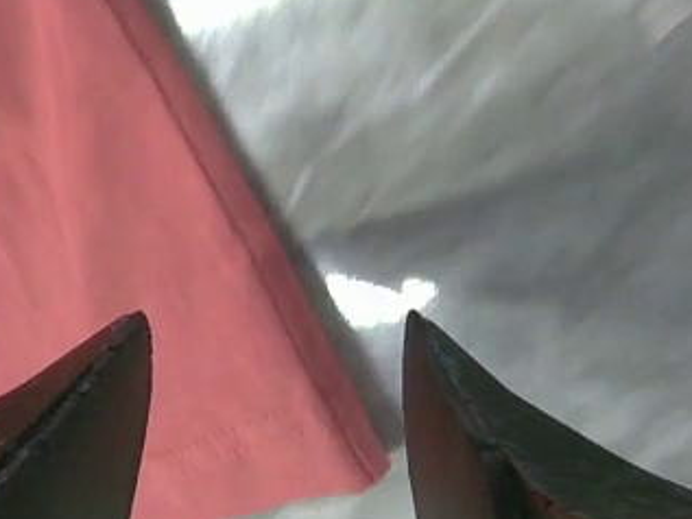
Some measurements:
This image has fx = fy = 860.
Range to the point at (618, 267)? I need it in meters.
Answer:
approx. 0.155 m
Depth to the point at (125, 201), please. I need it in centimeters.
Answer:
approx. 18.2 cm
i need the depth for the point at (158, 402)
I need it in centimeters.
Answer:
approx. 19.8 cm
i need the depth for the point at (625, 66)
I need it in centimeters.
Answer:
approx. 14.3 cm
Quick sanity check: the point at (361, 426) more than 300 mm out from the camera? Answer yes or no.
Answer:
no
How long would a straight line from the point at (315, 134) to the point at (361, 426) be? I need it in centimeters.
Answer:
approx. 6.3 cm
